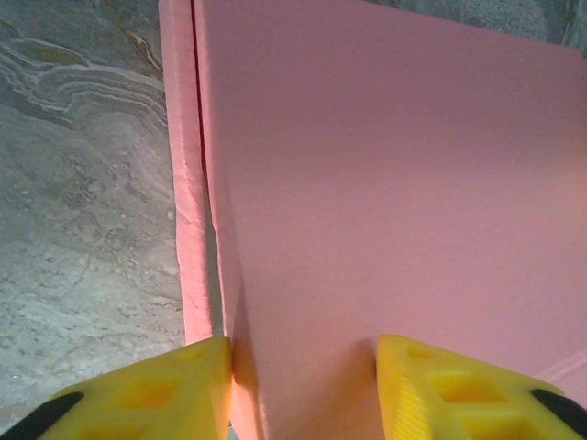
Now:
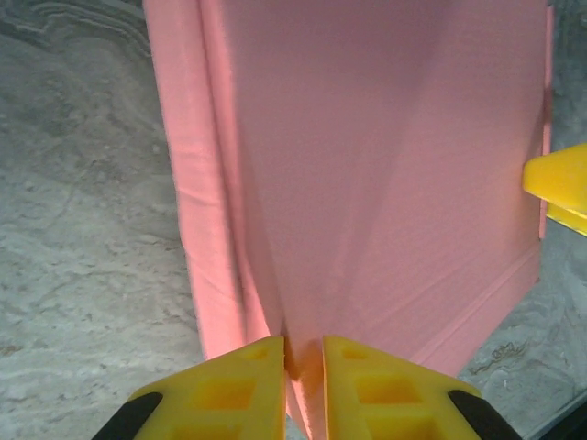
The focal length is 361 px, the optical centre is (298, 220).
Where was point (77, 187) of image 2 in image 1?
[94, 255]
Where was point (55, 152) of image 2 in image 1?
[74, 223]
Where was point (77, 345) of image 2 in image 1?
hidden
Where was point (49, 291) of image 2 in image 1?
[64, 354]
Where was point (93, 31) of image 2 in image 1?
[114, 106]
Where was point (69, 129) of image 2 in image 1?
[88, 201]
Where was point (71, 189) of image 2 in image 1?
[88, 257]
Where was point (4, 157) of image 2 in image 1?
[26, 231]
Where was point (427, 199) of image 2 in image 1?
[434, 268]
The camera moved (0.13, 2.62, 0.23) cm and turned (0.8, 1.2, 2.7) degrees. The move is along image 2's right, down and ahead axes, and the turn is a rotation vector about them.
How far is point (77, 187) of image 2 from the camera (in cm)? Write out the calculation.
In image 1: (94, 255)
Lens distortion: small
With the camera's turn undone = (94, 255) rotated by (-0.8, -1.2, -2.7) degrees = (86, 270)
Parallax in y = 270 - 187 = 83 px
Pixels from centre = 270 - 220 = 50 px
Depth = (focal length * move down - pixels from centre * move ahead) / parallax = (361 * 2.62 - 50 * 0.23) / 83 = (945.82 - 11.5) / 83 = 934.32 / 83 = 11.3 cm
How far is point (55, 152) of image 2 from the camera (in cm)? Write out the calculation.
In image 1: (74, 223)
Lens distortion: small
With the camera's turn undone = (74, 223) rotated by (-0.8, -1.2, -2.7) degrees = (64, 239)
Parallax in y = 239 - 152 = 87 px
Pixels from centre = 239 - 220 = 19 px
Depth = (focal length * move down - pixels from centre * move ahead) / parallax = (361 * 2.62 - 19 * 0.23) / 87 = (945.82 - 4.37) / 87 = 941.45 / 87 = 10.8 cm
